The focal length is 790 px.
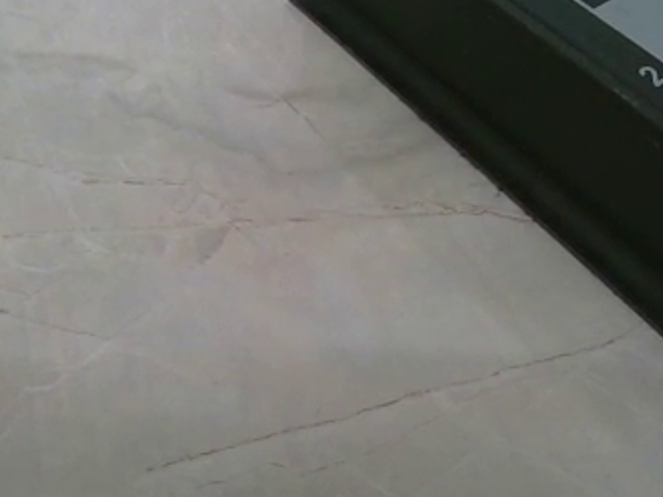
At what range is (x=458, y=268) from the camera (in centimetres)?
17.7

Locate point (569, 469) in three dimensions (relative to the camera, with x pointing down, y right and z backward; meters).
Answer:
(0.041, 0.044, -0.153)

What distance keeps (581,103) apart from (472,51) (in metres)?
0.030

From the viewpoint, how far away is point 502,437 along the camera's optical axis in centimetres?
15.5

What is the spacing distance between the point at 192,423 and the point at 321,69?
0.103 m

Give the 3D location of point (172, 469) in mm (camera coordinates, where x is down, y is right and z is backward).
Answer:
(41, -30, -146)

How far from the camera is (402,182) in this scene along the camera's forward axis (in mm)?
190

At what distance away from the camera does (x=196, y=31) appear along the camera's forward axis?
0.708ft

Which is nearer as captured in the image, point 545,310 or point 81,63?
point 545,310

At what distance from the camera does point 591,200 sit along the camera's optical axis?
175 mm

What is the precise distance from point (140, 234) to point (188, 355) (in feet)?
0.107

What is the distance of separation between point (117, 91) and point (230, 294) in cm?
6.9

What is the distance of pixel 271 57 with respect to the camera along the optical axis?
212 millimetres

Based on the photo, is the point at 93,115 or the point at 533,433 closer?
the point at 533,433

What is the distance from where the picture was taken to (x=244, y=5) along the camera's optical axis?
8.79 inches

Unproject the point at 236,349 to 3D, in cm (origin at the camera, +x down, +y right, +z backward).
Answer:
(2.0, -2.0, -16.1)

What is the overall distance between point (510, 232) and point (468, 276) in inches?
0.65

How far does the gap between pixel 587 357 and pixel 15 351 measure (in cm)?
11.7

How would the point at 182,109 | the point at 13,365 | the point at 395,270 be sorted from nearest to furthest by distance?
the point at 13,365, the point at 395,270, the point at 182,109

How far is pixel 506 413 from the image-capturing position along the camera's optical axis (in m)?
0.158

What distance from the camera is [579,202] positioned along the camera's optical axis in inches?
6.99

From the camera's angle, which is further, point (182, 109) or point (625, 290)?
point (182, 109)

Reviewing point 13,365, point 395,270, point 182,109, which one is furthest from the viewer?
point 182,109
